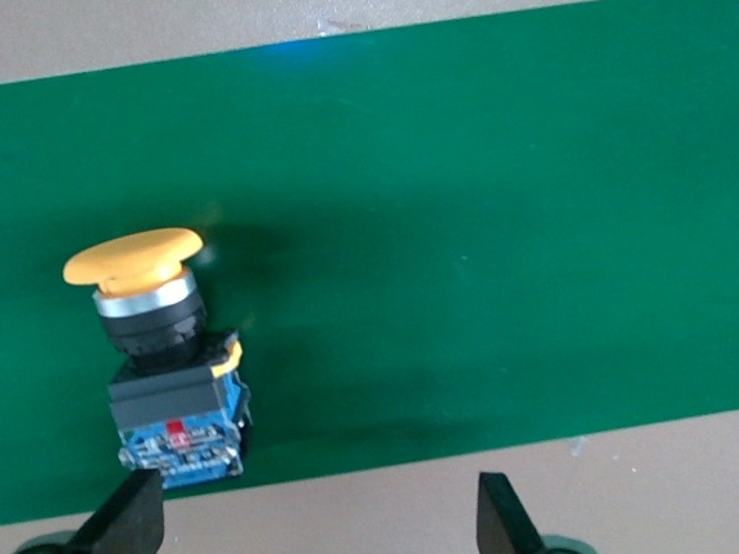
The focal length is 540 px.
Q1. How far does the yellow-capped button near (x=163, y=371) lie from the point of view of this shot?
(A) 0.292m
(B) 0.072m
(C) 0.036m
(D) 0.145m
A1. D

Q2. How far does the camera sit from the surface at (x=207, y=131)?
(A) 0.084m
(B) 0.163m
(C) 0.319m
(D) 0.043m
A2. B

Q3. depth from camera for the surface at (x=213, y=553)
(A) 0.066m
(B) 0.285m
(C) 0.032m
(D) 0.137m
A3. B

Q4. is the surface at (x=541, y=421) behind the surface at (x=474, y=42) depth-wise
(A) No
(B) Yes
A4. B

Q5. I'd like to know the distance between the yellow-capped button near (x=163, y=371) and the surface at (x=474, y=42).
(A) 0.131m
(B) 0.193m
(C) 0.283m
(D) 0.089m
A5. A

Q6. How far away does the surface at (x=596, y=156) sit from the point where this was shot?
(A) 0.115m
(B) 0.406m
(C) 0.175m
(D) 0.267m
A6. C

Q7. For the surface at (x=71, y=483) and the surface at (x=196, y=390), which is farther from the camera?
(A) the surface at (x=71, y=483)
(B) the surface at (x=196, y=390)
A7. A

Q8. How far is the surface at (x=207, y=131) located from the surface at (x=196, y=390)?
(A) 0.190m
(B) 0.078m
(C) 0.122m
A8. B

